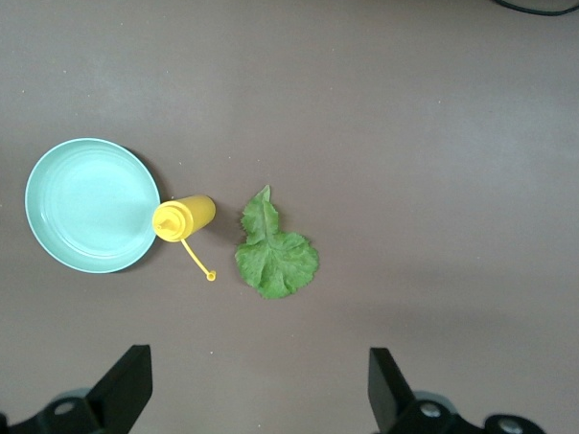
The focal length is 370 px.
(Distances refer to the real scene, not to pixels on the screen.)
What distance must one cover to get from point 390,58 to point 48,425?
0.556 meters

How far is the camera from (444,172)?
551 mm

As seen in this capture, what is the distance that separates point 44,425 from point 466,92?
23.29 inches

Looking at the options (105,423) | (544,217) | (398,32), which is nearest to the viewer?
(105,423)

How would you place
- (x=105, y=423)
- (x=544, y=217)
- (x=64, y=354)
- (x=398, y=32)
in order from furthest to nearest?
(x=64, y=354), (x=544, y=217), (x=398, y=32), (x=105, y=423)

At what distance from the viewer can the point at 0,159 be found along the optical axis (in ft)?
1.813

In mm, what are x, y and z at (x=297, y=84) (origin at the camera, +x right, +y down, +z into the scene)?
(12, -190, 535)

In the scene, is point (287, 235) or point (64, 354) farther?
point (64, 354)

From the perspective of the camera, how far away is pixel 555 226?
1.838 feet

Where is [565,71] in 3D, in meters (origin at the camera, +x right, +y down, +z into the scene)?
(0.395, -0.209, 0.530)

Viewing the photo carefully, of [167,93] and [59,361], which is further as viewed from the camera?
[59,361]

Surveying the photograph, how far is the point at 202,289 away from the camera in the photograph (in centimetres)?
57.9

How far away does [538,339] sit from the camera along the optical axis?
1.921 feet

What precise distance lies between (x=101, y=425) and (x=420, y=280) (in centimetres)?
53.3

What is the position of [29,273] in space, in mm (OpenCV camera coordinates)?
(-411, 89, 577)

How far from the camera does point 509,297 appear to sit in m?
0.576

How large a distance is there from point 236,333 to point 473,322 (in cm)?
37.6

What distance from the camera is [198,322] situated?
0.587 metres

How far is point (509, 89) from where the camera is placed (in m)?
0.534

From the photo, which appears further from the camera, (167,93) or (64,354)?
(64,354)

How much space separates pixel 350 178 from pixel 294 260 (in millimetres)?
148

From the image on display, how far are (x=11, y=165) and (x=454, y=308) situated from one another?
0.715 meters

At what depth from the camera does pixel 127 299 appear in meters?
0.582
